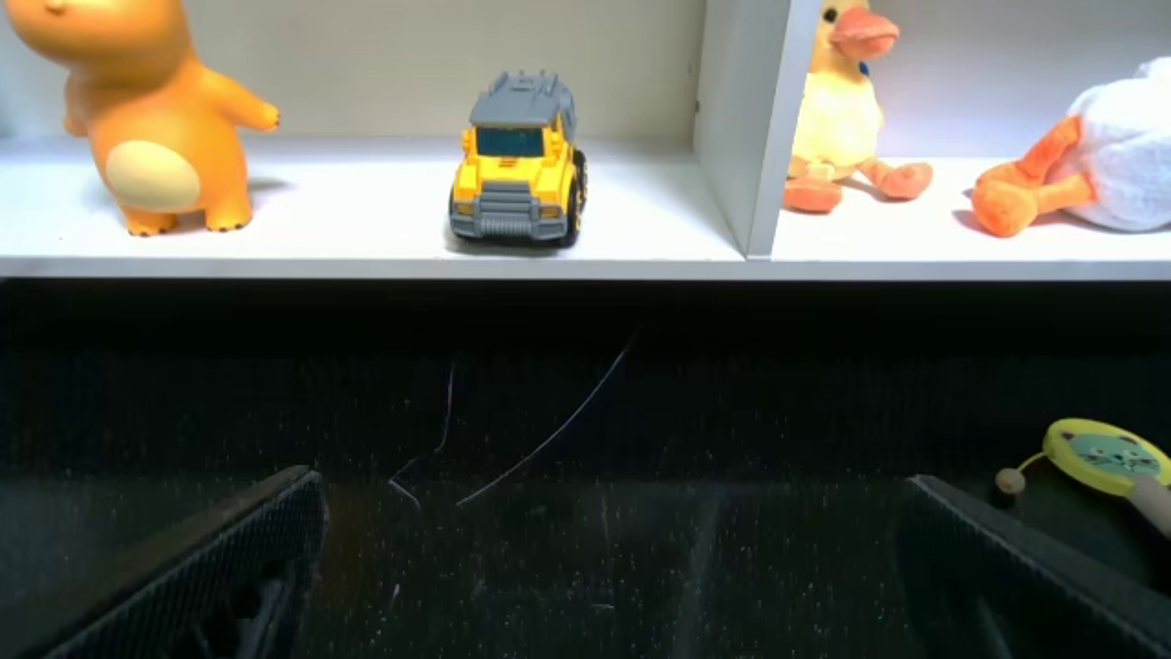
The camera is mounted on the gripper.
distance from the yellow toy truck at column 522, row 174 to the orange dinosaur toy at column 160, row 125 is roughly one hundred seventy-five millimetres
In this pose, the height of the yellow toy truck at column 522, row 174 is sixty-nine millimetres.
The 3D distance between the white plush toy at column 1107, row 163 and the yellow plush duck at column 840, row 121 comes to one hundred twenty-eight millimetres.
